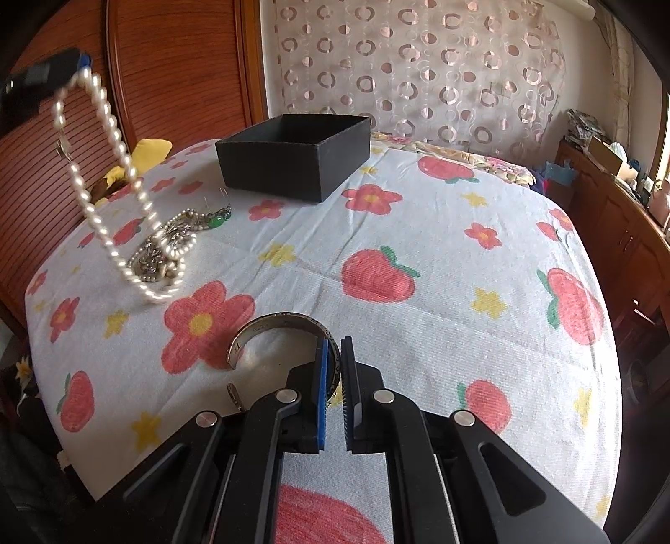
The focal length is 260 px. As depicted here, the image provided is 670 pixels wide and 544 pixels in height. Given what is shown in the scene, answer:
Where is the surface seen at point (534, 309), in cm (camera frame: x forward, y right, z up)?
(14.2, 14.3, -1.9)

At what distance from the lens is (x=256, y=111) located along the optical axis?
1.154 m

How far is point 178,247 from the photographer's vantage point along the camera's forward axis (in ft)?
0.629

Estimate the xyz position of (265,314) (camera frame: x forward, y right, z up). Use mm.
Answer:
(148, -40, -19)

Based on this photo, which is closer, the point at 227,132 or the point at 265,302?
the point at 265,302

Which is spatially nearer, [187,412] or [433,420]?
[433,420]

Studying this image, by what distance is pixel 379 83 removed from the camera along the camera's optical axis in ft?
4.960

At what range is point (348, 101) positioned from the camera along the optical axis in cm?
170.3

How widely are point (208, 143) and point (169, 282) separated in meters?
0.409

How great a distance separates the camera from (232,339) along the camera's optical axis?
0.130 m

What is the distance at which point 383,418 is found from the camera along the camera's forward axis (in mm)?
71

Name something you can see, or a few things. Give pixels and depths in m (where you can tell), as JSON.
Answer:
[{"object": "black box", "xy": [293, 155], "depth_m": 0.197}, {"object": "floral sheet", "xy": [440, 272], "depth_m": 0.167}, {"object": "silver cuff bracelet", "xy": [277, 324]}, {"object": "pearl necklace", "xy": [105, 176]}]

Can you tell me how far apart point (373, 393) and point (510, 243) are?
194mm

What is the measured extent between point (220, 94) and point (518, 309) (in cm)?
135.4

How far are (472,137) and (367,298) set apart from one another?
2.069 m

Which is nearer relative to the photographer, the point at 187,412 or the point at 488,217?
the point at 187,412

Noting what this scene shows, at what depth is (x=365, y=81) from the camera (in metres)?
1.535

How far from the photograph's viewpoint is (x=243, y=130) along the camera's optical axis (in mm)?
250
